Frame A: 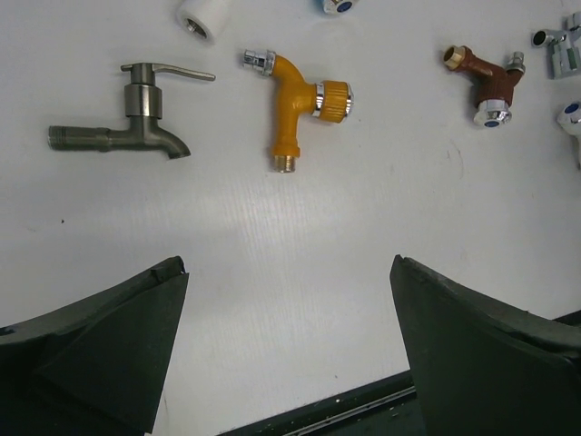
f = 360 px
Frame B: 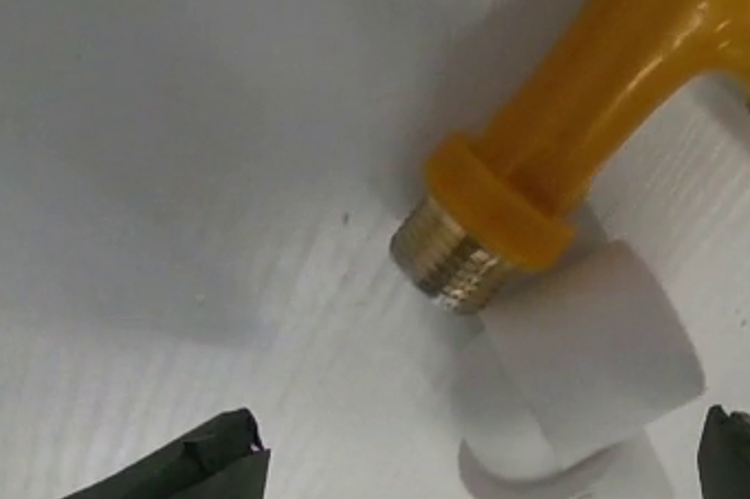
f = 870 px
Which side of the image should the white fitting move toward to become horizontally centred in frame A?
right
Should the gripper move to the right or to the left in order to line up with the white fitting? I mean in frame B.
right
